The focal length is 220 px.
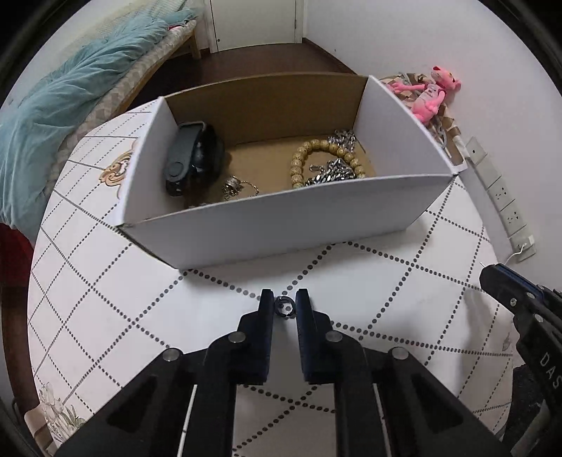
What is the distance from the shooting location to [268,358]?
7.5 centimetres

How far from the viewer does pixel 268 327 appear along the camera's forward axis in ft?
0.292

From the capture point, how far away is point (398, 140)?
132 millimetres

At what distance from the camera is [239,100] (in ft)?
0.480

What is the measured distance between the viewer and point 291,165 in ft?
0.569

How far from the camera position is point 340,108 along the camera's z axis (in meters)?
0.168

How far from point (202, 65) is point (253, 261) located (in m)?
2.034

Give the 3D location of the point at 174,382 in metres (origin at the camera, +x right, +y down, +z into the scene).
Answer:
(-0.036, 0.048, 0.053)

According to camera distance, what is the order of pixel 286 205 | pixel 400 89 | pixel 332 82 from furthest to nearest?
1. pixel 400 89
2. pixel 332 82
3. pixel 286 205

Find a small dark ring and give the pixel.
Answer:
(283, 307)

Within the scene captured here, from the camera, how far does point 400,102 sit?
0.387ft

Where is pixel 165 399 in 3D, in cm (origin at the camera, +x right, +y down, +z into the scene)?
(-3.5, 4.8, 4.4)

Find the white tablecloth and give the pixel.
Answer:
(105, 302)

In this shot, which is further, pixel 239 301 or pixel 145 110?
pixel 145 110

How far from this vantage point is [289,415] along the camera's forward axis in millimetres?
101

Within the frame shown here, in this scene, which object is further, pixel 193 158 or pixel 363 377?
pixel 193 158

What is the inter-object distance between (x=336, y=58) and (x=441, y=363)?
181.0 centimetres

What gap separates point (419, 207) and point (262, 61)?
6.011 ft

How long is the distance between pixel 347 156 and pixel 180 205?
0.145m
